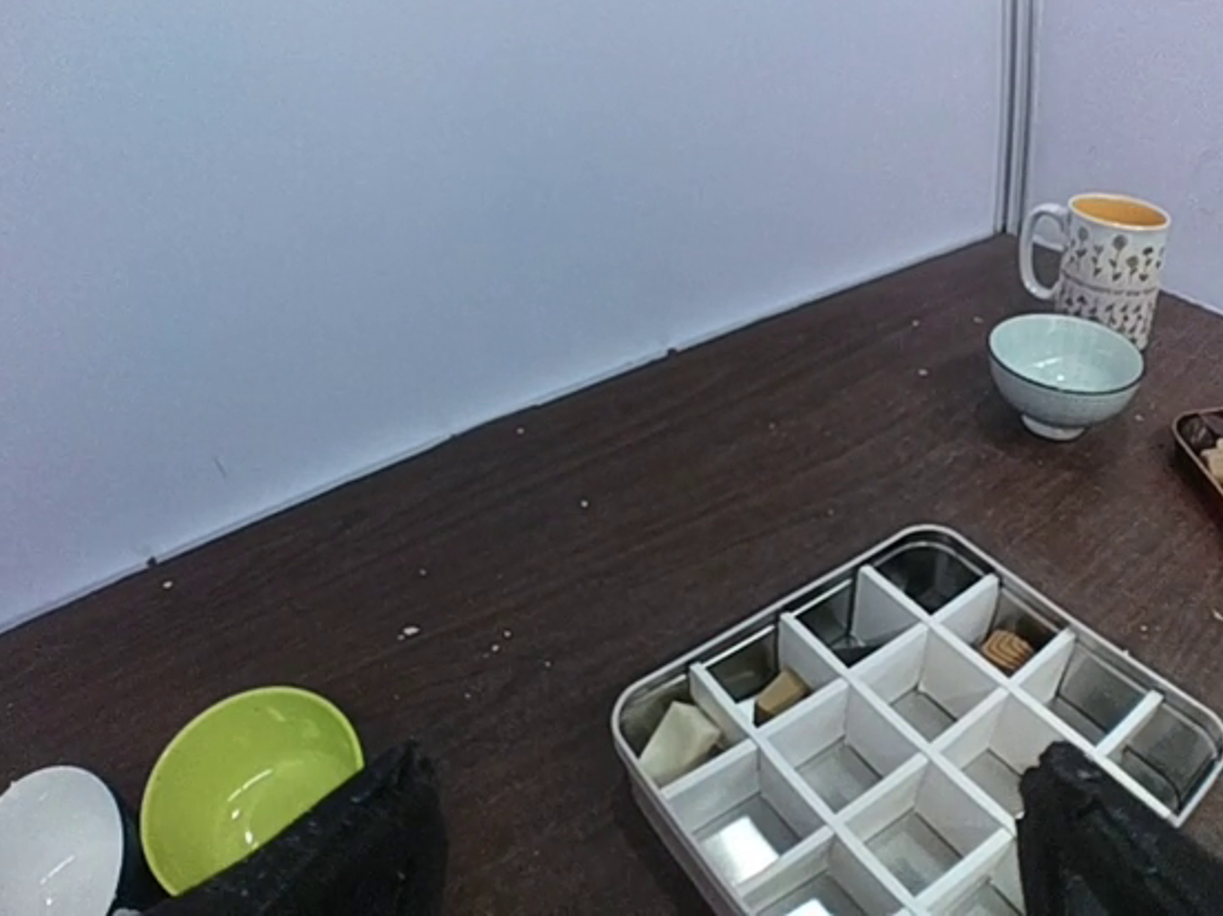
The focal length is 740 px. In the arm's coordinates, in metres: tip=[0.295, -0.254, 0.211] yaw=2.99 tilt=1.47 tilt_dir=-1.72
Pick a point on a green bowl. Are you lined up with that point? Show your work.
Green bowl: at (266, 751)
Going straight down, the gripper lands: below the picture
Offset right in the picture ≈ -0.232 m
Offset up in the picture ≈ 0.105 m
Picture right, in the arm's axes = (cos(yaw), sin(yaw)) = (cos(2.99), sin(2.99)) = (-0.989, 0.151)
Picture up, in the arm's axes = (-sin(yaw), cos(yaw)) = (-0.151, -0.989)
Move = offset right · picture right + offset up · picture up = -0.232 · (-0.989, 0.151) + 0.105 · (-0.151, -0.989) = (0.214, -0.139) m
Target = tip + move = (0.295, -0.254) + (0.214, -0.139) = (0.509, -0.393) m
Length of the move = √(0.214² + (-0.139)²) = 0.255 m
Lined up (within 0.02 m)? 0.255 ≥ 0.02, so no
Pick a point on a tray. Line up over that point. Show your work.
Tray: at (865, 804)
Going straight down, the gripper lands: below the picture
Offset right in the picture ≈ 0.036 m
Offset up in the picture ≈ 0.077 m
Picture right, in the arm's axes = (cos(yaw), sin(yaw)) = (cos(2.99), sin(2.99)) = (-0.989, 0.151)
Picture up, in the arm's axes = (-sin(yaw), cos(yaw)) = (-0.151, -0.989)
Move = offset right · picture right + offset up · picture up = 0.036 · (-0.989, 0.151) + 0.077 · (-0.151, -0.989) = (-0.047, -0.071) m
Target = tip + move = (0.295, -0.254) + (-0.047, -0.071) = (0.248, -0.325) m
Length of the move = √((-0.047)² + (-0.071)²) = 0.085 m
Lined up to begin with (within 0.02 m)? 0.085 ≥ 0.02, so no
